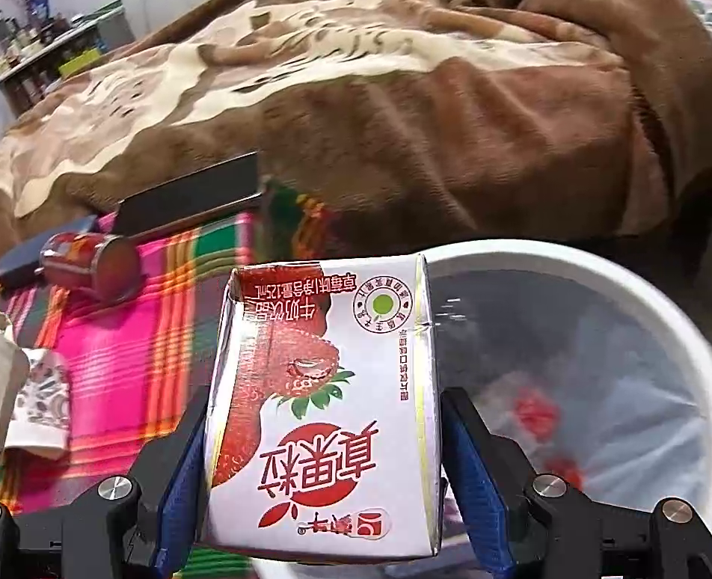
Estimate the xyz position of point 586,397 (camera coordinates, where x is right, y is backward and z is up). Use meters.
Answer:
(0.148, -0.263, -0.068)

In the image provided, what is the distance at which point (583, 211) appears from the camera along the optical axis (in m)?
0.59

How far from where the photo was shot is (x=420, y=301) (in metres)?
0.11

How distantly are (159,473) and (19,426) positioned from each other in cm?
22.2

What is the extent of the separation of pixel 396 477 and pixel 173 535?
1.77 inches

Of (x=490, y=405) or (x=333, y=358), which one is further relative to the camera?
(x=490, y=405)

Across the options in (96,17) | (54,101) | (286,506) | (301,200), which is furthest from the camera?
(96,17)

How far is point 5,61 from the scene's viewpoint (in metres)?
1.72

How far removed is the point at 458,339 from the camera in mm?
254

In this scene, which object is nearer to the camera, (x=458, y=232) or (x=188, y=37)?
(x=458, y=232)

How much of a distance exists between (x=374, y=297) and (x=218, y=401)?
0.04 metres

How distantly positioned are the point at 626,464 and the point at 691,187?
22.17 inches

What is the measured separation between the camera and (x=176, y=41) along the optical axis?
1.31 metres

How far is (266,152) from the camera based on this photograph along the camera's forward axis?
22.16 inches

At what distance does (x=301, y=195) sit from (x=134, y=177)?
0.25m

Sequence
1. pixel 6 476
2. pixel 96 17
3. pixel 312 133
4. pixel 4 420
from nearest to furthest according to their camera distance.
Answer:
pixel 4 420
pixel 6 476
pixel 312 133
pixel 96 17

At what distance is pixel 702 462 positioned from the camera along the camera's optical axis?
0.16 metres

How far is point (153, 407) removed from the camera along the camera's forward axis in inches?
9.87

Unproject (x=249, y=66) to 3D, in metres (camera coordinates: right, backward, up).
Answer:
(-0.220, -0.880, 0.472)

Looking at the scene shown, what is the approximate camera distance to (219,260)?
1.082ft

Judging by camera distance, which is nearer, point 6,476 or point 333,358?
point 333,358

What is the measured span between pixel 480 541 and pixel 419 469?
0.78 inches

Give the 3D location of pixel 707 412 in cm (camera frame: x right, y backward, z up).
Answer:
(16.9, -16.7, -5.8)
